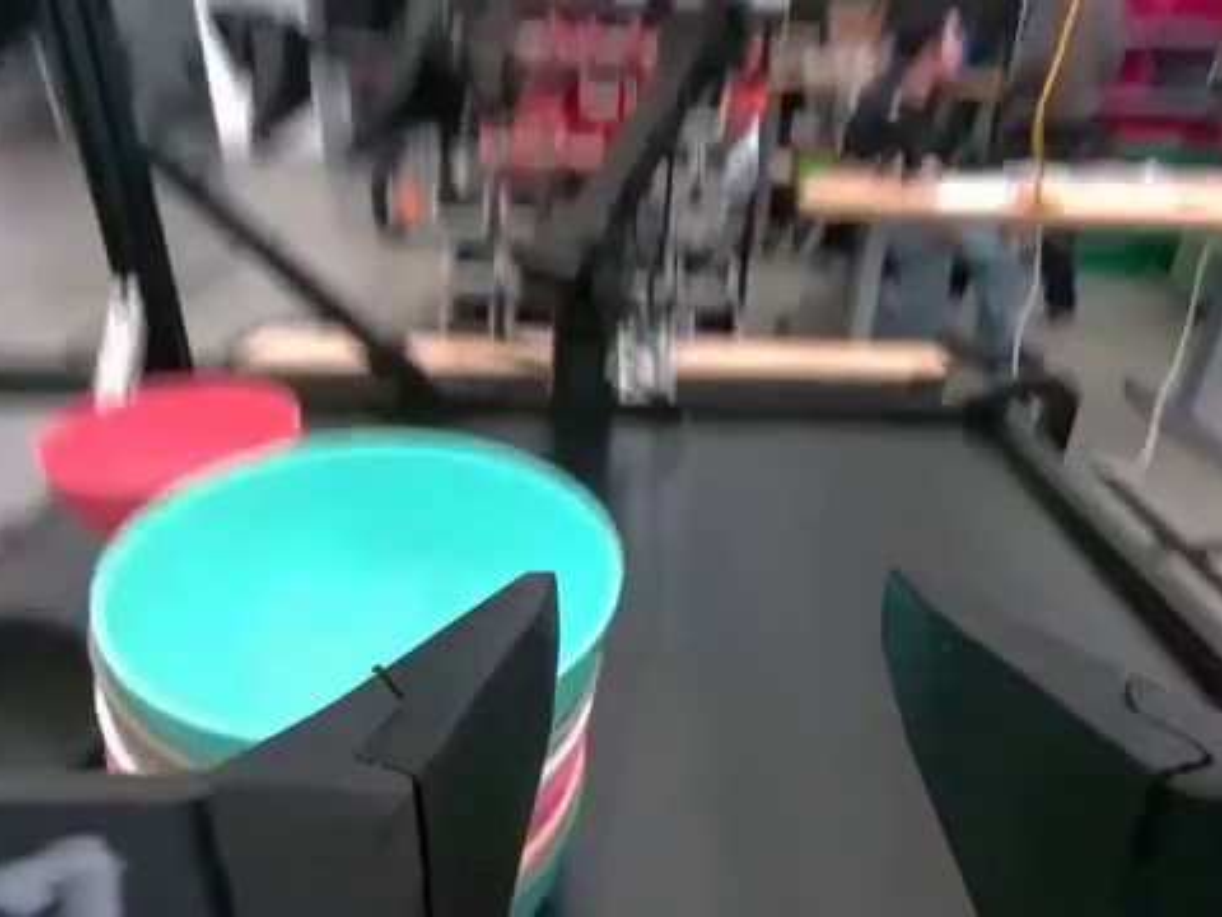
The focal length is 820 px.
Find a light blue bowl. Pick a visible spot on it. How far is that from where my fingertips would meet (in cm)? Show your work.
Where the fingertips would meet: pixel (721, 601), depth ≈ 10.9 cm
Light blue bowl: pixel (283, 574), depth ≈ 28.3 cm
Ahead = object depth - fingertip depth = 28.3 - 10.9 = 17.4 cm
Right of the fingertips ≈ -13.5 cm
Down from the fingertips ≈ 2.0 cm
Straight-line distance = √(ahead² + right² + down²) = √(17.4² + (-13.5)² + 2.0²) = 22.1 cm
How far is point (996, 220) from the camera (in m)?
2.128
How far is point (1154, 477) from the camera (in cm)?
242.9
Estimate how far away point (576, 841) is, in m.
0.348
